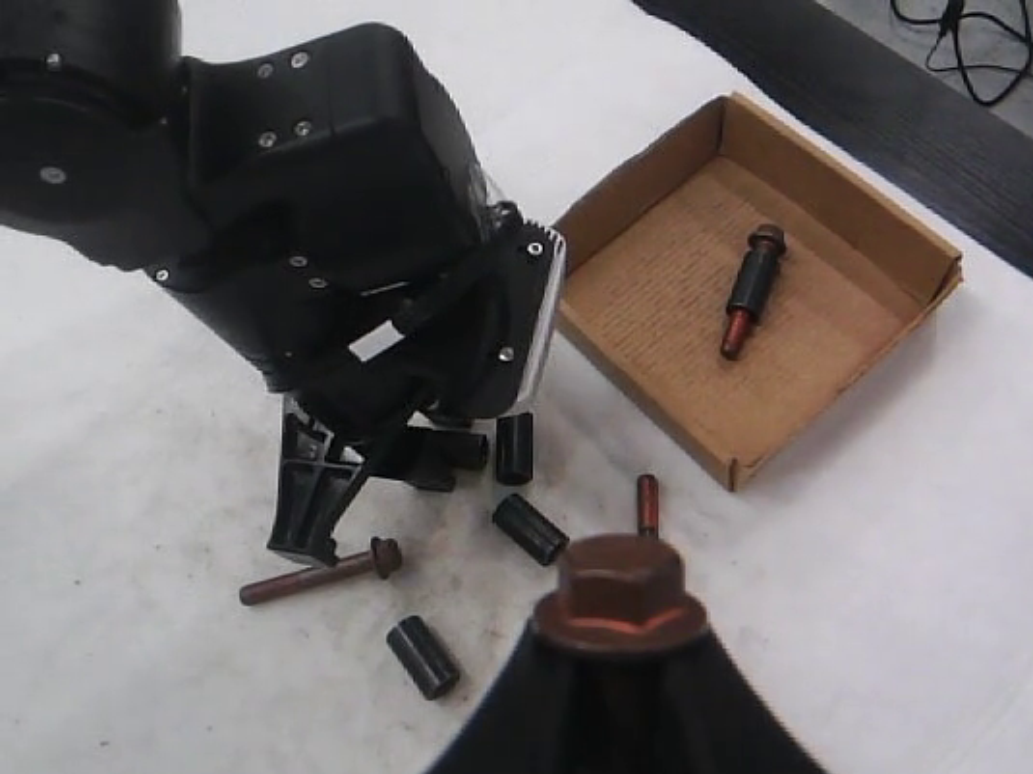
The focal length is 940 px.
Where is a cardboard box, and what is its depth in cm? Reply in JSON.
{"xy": [659, 232], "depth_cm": 51.2}
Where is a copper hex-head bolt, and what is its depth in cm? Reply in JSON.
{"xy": [761, 265], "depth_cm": 48.2}
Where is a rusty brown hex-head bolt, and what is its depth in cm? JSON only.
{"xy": [620, 603], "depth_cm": 10.3}
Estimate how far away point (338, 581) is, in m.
0.444
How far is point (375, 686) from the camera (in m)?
0.424
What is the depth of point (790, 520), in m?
0.443
